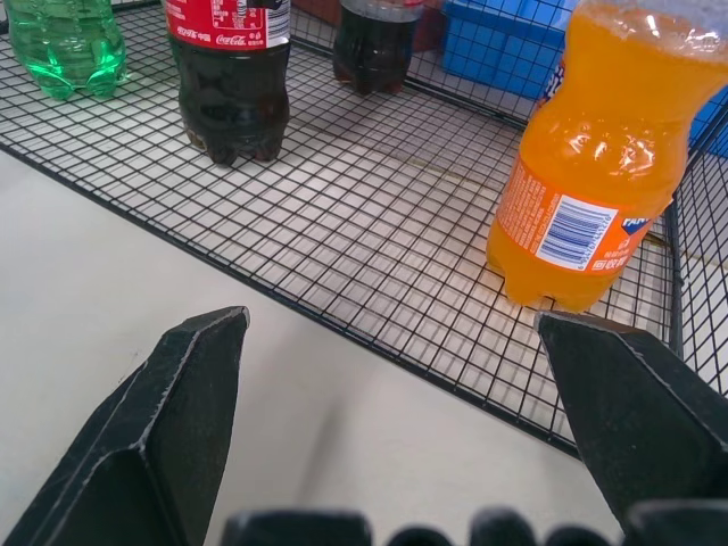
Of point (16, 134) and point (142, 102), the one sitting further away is point (142, 102).
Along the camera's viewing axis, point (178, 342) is 7.6 cm out.
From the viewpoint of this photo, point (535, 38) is 35.5 cm away.
